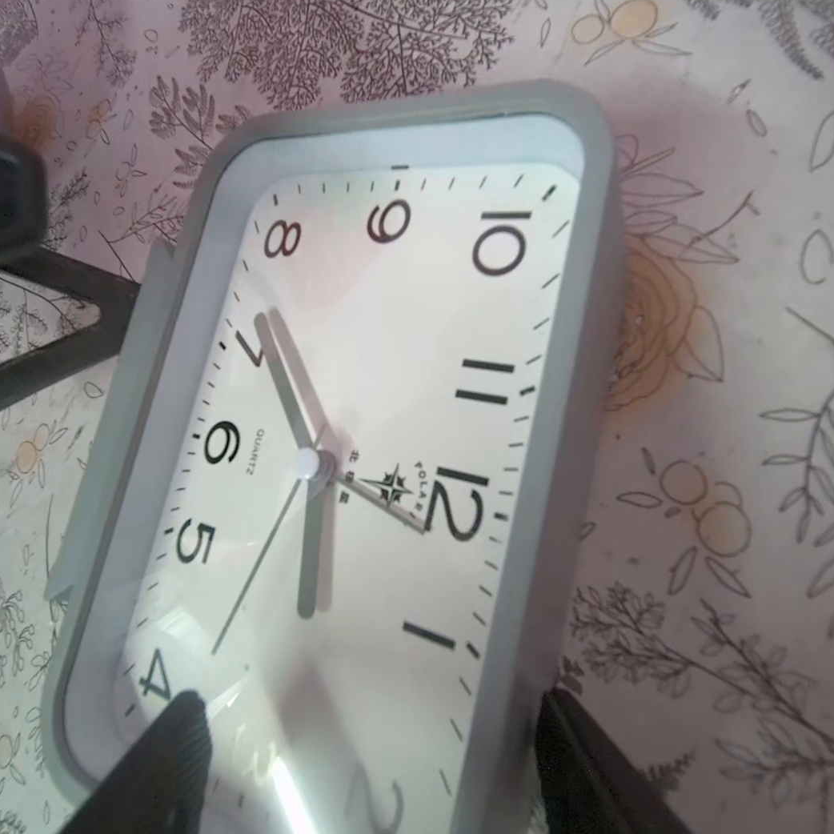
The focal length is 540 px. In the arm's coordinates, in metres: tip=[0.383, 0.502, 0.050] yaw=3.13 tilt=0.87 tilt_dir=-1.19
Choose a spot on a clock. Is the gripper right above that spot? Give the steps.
Clock: at (314, 562)
Spot straight below the gripper: (397, 719)
Gap right in the image: about -0.019 m
Gap up in the image: about 0.028 m
Image right, in the arm's axes = (cos(yaw), sin(yaw)) = (cos(3.13), sin(3.13)) = (-1.000, 0.012)
Image up, in the arm's axes = (-sin(yaw), cos(yaw)) = (-0.012, -1.000)
Move = gap right * image right + gap up * image up = -0.019 * (-1.000, 0.012) + 0.028 * (-0.012, -1.000) = (0.019, -0.028) m
Target = tip + move = (0.383, 0.502) + (0.019, -0.028) = (0.402, 0.474) m
Length of the move = sqrt(0.019^2 + (-0.028)^2) = 0.034 m
Lined up (within 0.02 m)? 0.034 >= 0.02, so no
